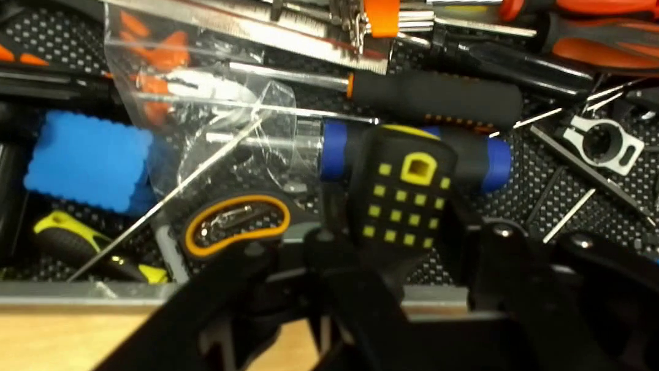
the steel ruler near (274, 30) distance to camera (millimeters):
288
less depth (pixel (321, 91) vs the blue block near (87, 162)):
blue block near (87, 162)
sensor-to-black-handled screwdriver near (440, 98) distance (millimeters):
282
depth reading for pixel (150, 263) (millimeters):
281
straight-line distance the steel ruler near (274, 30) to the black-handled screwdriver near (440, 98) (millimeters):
113
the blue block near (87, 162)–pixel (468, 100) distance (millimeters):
230
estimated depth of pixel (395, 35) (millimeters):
293
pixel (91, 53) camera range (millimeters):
287
